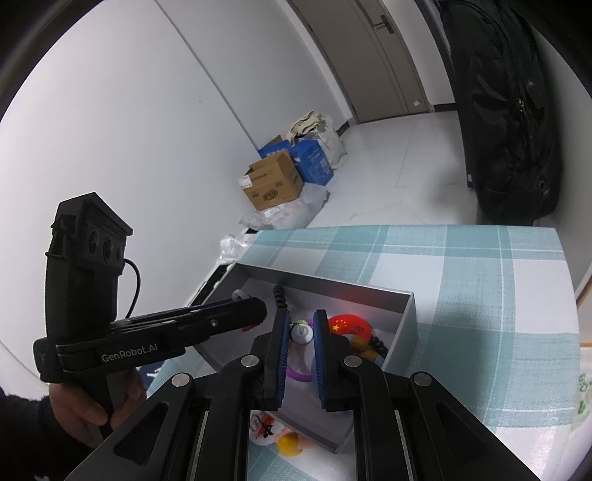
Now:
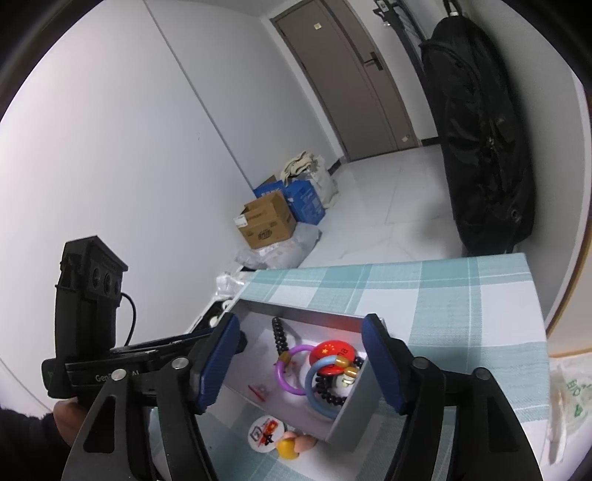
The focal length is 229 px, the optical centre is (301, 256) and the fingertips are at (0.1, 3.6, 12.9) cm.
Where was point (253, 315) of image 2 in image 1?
[252, 282]
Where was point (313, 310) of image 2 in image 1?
[322, 278]
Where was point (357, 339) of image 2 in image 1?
[373, 314]
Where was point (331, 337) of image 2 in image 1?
[343, 311]
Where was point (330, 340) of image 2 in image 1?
[341, 315]
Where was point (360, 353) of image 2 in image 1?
[377, 333]
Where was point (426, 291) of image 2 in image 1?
[451, 260]
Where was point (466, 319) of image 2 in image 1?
[498, 297]
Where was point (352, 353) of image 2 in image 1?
[369, 332]
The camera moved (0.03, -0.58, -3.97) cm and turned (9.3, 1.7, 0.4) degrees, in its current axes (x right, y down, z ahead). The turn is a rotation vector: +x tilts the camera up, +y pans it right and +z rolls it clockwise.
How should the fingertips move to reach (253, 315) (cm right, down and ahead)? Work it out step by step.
Match in image 1: (252, 282)
Lens distortion: too large to triangulate
Estimated depth ≈ 28.1 cm
Right of the camera ≈ -6.2 cm
Down from the camera ≈ 7.5 cm
Offset = (right, down, depth) - fingertips = (-6.2, 7.5, 28.1) - (0.1, 3.6, 12.9) = (-6.3, 3.9, 15.2) cm
Would closing now pinch that exact spot? no
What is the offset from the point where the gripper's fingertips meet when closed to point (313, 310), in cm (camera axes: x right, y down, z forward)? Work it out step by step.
Match in image 1: (322, 278)
Lens distortion: small
With the camera's turn undone = (322, 278) rotated by (-9.3, -1.7, -0.4) degrees = (316, 316)
Disparity in y = 316 - 310 = 6 px, too small to triangulate
Estimated depth ≈ 19.8 cm
Right of the camera = (x - centre x) * depth / focal length = (313 - 301) * 19.8 / 229 = 1.0 cm
Down from the camera = (y - centre y) * depth / focal length = (310 - 256) * 19.8 / 229 = 4.7 cm
Offset = (right, down, depth) - fingertips = (1.0, 4.7, 19.8) - (0.1, 3.6, 12.9) = (0.9, 1.1, 6.9) cm
Would closing now pinch that exact spot? no
